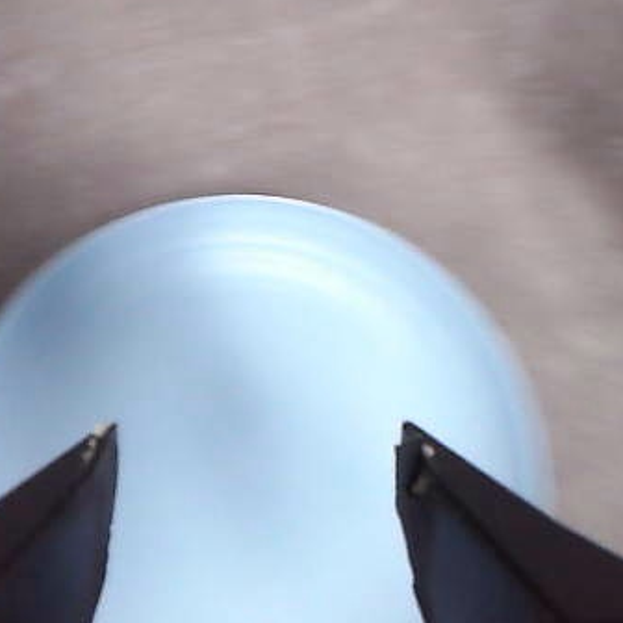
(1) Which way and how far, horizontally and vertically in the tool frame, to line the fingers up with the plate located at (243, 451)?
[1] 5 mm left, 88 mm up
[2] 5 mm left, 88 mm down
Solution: 2
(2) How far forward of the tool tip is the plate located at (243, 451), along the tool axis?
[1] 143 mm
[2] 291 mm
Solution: 1
